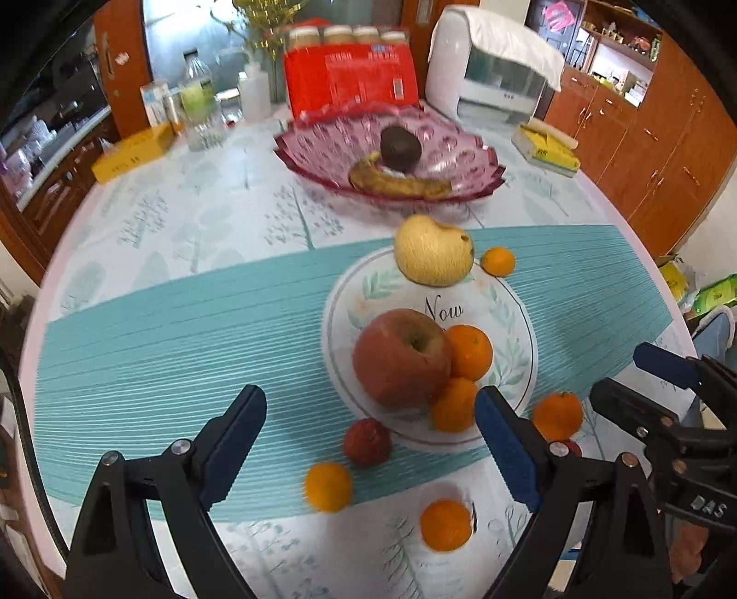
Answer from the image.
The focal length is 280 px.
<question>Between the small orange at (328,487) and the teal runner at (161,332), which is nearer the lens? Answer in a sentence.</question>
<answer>That would be the small orange.</answer>
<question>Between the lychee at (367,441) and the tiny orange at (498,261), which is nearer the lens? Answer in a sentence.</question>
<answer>That would be the lychee.</answer>
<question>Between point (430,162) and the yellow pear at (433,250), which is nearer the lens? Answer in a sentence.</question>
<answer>That would be the yellow pear at (433,250).</answer>
